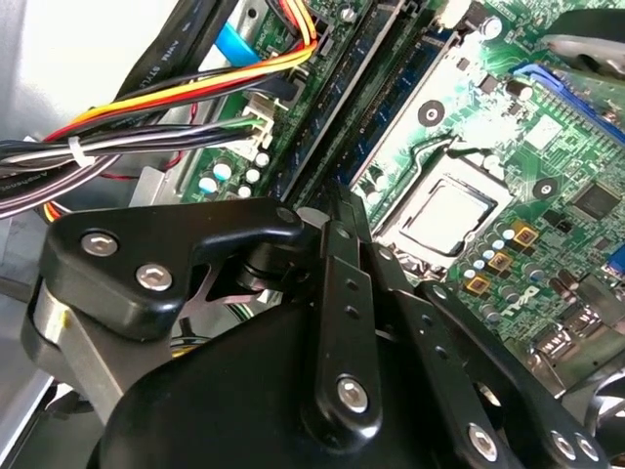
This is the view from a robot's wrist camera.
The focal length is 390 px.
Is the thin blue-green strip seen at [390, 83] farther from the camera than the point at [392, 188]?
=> No
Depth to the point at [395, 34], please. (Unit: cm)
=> ~14.8 cm
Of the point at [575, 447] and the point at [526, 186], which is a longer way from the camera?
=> The point at [526, 186]
